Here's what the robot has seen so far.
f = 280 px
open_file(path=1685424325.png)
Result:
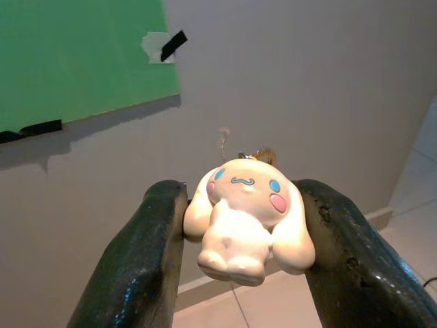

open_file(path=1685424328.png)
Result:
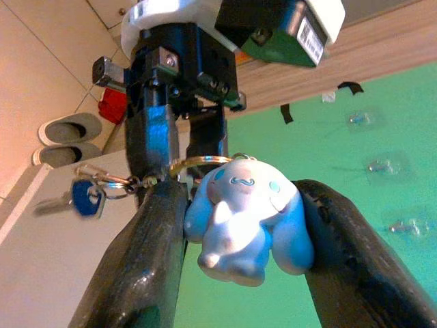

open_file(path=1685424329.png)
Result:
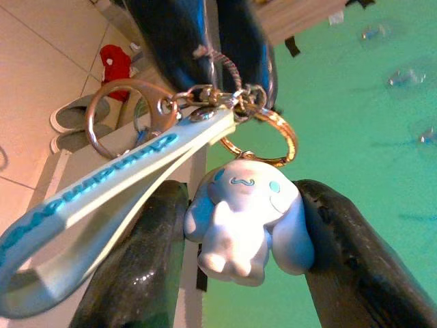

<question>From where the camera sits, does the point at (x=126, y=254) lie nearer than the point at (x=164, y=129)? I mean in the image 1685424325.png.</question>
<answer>Yes</answer>
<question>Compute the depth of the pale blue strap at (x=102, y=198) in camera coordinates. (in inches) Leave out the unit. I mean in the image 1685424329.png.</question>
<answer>2.3</answer>
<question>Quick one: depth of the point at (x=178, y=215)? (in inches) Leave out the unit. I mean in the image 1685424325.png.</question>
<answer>3.2</answer>
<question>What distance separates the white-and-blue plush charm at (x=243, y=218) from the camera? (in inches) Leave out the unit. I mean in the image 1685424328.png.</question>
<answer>3.1</answer>
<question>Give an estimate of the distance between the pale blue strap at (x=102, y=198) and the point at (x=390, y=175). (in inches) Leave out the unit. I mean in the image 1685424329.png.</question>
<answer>13.3</answer>
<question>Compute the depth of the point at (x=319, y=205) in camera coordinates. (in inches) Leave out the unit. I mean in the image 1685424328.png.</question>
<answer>3.1</answer>
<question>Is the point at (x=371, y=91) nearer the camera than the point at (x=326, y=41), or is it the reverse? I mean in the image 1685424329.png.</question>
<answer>point at (x=371, y=91)</answer>
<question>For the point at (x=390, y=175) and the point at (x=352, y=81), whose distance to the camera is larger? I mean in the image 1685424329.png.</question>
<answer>point at (x=352, y=81)</answer>
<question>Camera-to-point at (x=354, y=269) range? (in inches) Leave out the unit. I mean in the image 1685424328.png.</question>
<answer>2.4</answer>
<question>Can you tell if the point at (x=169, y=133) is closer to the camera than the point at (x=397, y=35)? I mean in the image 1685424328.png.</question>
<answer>Yes</answer>
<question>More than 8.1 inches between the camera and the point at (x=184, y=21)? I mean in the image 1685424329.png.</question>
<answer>No</answer>
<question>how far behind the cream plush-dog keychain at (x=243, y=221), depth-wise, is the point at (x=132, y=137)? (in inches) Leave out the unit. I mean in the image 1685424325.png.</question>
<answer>16.8</answer>
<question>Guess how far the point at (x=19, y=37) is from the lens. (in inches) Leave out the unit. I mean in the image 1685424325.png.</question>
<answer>14.3</answer>
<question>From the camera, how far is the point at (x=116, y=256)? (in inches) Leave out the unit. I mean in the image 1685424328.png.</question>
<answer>2.5</answer>
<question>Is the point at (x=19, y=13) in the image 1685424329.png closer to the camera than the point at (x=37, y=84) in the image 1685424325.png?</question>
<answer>No</answer>
